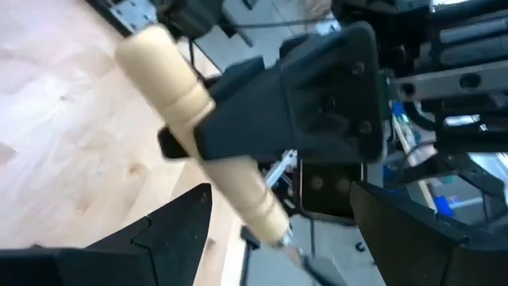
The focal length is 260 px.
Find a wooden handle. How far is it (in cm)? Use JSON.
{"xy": [151, 60], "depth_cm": 7.3}
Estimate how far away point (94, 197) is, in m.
0.321
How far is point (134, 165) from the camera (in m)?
0.384
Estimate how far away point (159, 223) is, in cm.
6.9
